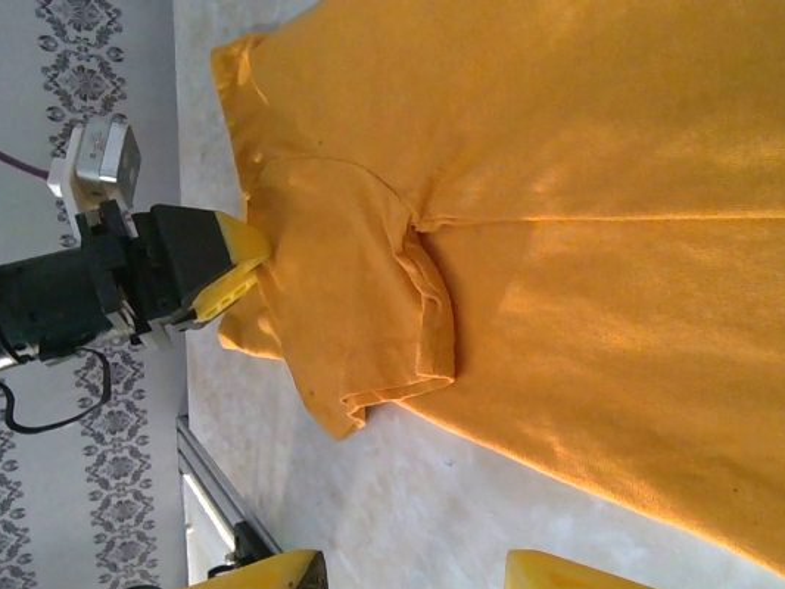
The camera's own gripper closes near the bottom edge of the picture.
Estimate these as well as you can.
Which way should the end effector shift to line up with the orange cloth at (x=611, y=202), left or right?
(A) left
(B) right
Answer:
(B)
Would moving the gripper 2.2 inches in its pointing direction leave it still before the orange cloth at (x=611, y=202)?
(A) No
(B) Yes
Answer:
(B)
